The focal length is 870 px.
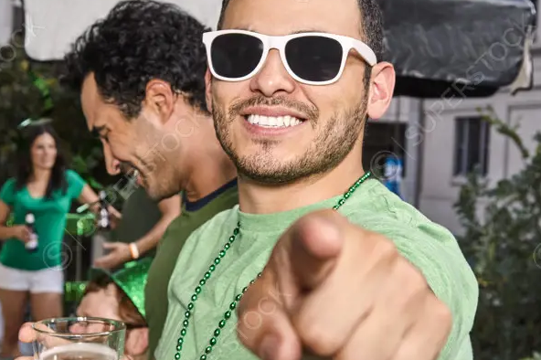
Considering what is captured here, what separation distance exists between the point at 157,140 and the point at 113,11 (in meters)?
0.40

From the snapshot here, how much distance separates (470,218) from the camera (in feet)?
10.7

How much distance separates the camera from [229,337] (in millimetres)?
1062

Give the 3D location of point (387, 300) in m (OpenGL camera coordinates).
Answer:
(0.08, -0.08, -0.62)

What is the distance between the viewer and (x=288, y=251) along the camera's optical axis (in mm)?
575

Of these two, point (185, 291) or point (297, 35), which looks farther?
point (185, 291)

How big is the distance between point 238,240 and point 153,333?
53 centimetres

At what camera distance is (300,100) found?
1.06m

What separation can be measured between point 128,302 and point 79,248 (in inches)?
189

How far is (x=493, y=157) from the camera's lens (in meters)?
5.14

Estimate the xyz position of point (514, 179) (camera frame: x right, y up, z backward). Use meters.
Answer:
(0.85, 0.00, -3.11)

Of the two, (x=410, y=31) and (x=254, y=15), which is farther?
(x=410, y=31)

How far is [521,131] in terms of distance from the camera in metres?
5.25

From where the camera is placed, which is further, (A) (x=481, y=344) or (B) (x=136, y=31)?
(A) (x=481, y=344)

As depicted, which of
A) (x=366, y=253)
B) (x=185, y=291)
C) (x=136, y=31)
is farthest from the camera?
(x=136, y=31)

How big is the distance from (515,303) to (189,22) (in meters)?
1.55

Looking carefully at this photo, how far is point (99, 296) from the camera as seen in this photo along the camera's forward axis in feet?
5.53

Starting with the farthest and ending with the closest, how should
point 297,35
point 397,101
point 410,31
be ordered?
point 397,101
point 410,31
point 297,35

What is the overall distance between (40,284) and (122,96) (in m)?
3.60

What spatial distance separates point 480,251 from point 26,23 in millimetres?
1751

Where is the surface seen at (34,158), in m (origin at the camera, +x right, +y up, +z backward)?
(-1.42, 0.13, -5.16)

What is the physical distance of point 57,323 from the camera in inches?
45.6

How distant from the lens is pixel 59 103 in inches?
278
